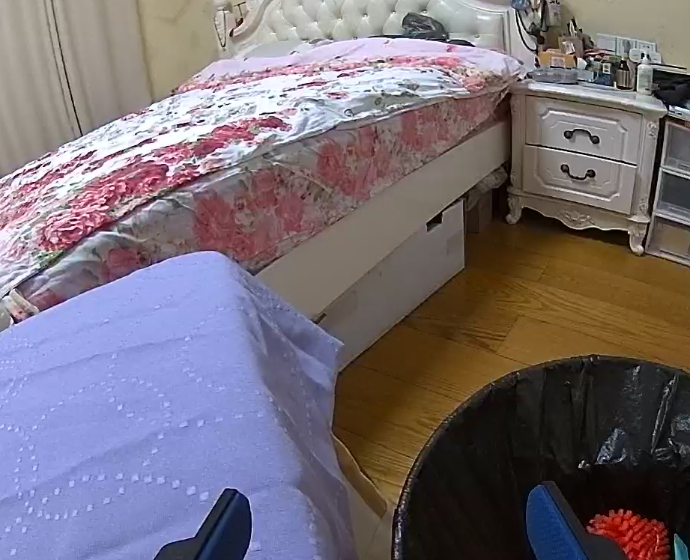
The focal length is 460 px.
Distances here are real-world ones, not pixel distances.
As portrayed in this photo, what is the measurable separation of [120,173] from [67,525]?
624 millimetres

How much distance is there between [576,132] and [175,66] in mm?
2725

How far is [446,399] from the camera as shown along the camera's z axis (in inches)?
39.28

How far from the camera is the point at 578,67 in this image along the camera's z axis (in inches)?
57.31

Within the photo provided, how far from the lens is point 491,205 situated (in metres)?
1.671

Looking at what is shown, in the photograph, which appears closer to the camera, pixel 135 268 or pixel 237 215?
pixel 135 268

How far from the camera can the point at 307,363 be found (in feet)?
1.132

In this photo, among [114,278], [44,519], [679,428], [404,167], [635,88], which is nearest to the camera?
[44,519]

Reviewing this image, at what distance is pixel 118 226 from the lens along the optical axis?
0.558 m

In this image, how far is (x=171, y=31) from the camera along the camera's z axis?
9.190 ft

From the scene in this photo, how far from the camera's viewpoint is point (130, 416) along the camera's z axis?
0.200 meters

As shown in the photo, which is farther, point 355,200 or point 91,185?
point 355,200

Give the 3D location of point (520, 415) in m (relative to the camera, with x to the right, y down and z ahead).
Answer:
(0.113, 0.085, 0.273)

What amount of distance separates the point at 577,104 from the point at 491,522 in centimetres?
146.8

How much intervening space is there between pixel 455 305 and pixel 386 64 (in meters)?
0.802

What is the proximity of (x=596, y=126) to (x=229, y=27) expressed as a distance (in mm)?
2207

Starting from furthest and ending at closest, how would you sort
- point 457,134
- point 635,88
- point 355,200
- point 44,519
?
point 635,88
point 457,134
point 355,200
point 44,519

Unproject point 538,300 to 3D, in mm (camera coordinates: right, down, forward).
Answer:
(559, 45, 1259)

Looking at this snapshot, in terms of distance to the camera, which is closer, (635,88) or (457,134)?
(457,134)

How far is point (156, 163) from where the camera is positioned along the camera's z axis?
2.175 feet

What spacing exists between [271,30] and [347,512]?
2628mm

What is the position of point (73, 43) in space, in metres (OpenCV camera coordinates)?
(-1.694, -1.583, 2.241)

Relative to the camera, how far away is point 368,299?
1.115 m
